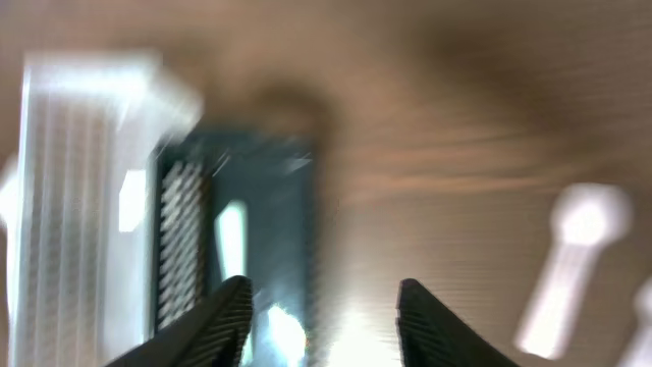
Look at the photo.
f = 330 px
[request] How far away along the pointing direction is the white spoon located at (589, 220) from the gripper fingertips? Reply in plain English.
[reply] Close to 0.183 metres.
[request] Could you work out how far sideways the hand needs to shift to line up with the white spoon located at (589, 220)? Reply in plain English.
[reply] From here, 0.238 metres to the right.
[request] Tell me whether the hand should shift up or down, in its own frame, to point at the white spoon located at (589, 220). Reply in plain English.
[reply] The gripper should go down.
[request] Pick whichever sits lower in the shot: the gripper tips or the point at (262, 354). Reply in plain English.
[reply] The point at (262, 354) is lower in the shot.
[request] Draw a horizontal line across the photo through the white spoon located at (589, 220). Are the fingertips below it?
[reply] Yes.
